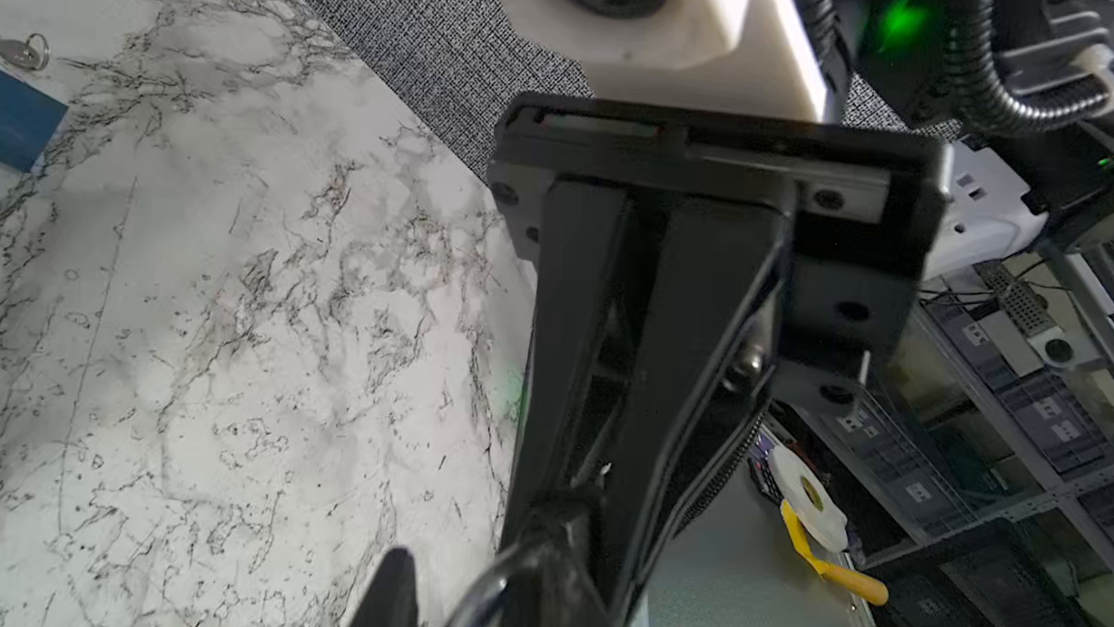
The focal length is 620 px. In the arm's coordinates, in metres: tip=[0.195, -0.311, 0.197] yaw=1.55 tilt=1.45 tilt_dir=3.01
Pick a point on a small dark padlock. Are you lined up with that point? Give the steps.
Small dark padlock: at (0, 116)
Going straight down, the gripper lands at: (471, 584)
Offset right in the image ≈ -0.140 m
Offset up in the image ≈ 0.217 m
Image right, in the arm's axes = (cos(yaw), sin(yaw)) = (cos(1.55), sin(1.55)) = (0.021, 1.000)
Image up, in the arm's axes = (-sin(yaw), cos(yaw)) = (-1.000, 0.021)
Move = offset right × image right + offset up × image up = -0.140 × (0.021, 1.000) + 0.217 × (-1.000, 0.021) = (-0.220, -0.135) m
New position = tip + move = (0.195, -0.311) + (-0.220, -0.135) = (-0.025, -0.446) m
Distance to move = √((-0.220)² + (-0.135)²) = 0.258 m
Lined up (within 0.02 m)? 0.258 ≥ 0.02, so no
